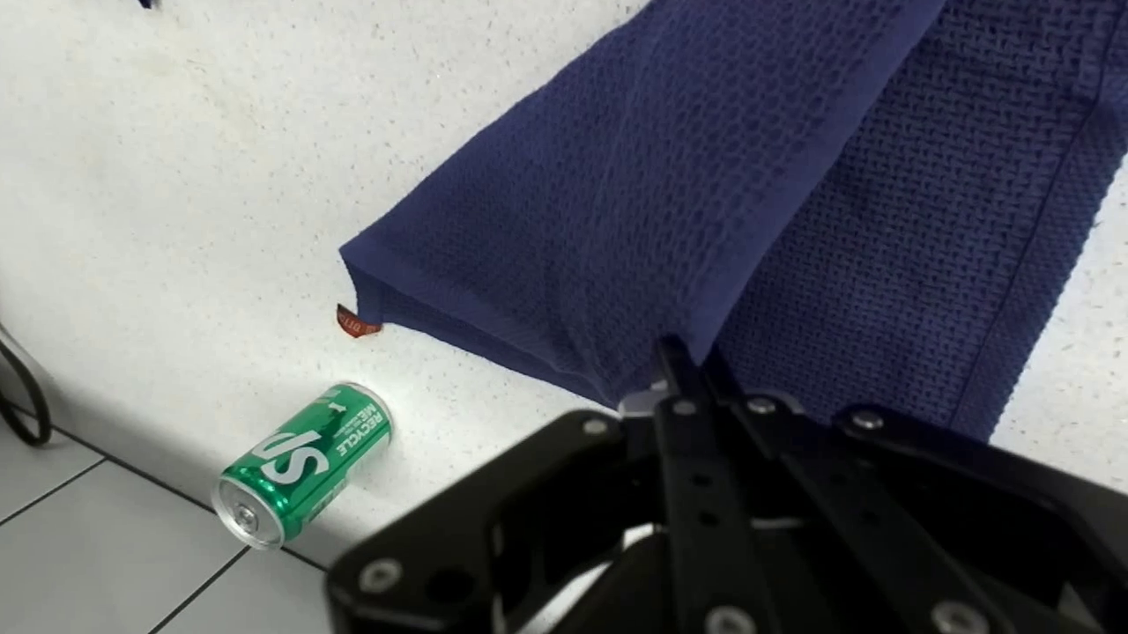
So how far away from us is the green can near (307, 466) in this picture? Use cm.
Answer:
approx. 38.4 cm
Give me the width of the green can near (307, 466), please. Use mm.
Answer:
approx. 55 mm
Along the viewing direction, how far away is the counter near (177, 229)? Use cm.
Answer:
approx. 45.6 cm
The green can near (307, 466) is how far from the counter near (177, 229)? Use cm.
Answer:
approx. 20.6 cm
